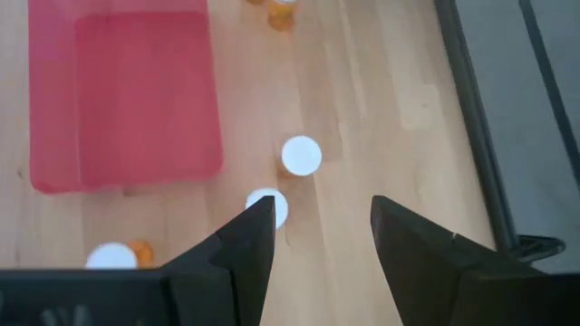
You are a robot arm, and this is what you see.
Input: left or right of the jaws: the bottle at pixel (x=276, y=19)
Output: With respect to the fingers, the bottle at pixel (x=276, y=19) is located on the left.
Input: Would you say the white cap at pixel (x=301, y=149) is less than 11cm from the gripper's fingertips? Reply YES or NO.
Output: NO
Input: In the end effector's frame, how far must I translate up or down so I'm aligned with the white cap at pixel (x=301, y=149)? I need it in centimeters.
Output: The gripper's vertical error to the white cap at pixel (x=301, y=149), expressed in its own frame, is 4.6cm down.
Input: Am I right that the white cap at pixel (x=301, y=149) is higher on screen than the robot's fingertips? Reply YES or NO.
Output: YES.
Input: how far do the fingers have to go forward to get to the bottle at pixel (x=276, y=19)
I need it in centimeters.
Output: Counting only the direction the gripper points, the bottle at pixel (x=276, y=19) is ahead of the jaw tips by 35.0cm.
